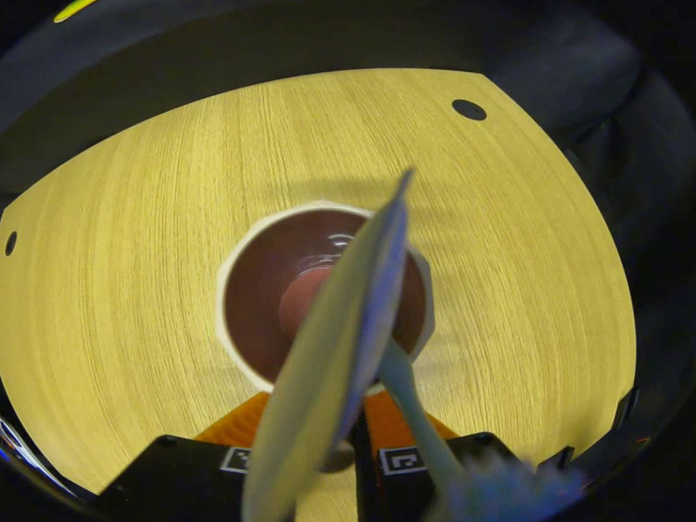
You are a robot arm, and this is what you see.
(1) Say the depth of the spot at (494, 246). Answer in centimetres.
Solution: Approximately 31.8 cm.
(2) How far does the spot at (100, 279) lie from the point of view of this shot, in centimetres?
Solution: That's 28.7 cm.
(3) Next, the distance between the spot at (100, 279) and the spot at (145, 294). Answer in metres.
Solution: It's about 0.109 m.
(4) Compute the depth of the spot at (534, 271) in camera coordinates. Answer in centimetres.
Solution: Approximately 31.0 cm.
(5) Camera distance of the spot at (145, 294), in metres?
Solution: Somewhere near 0.286 m.
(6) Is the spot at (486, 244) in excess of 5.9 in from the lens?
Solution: yes
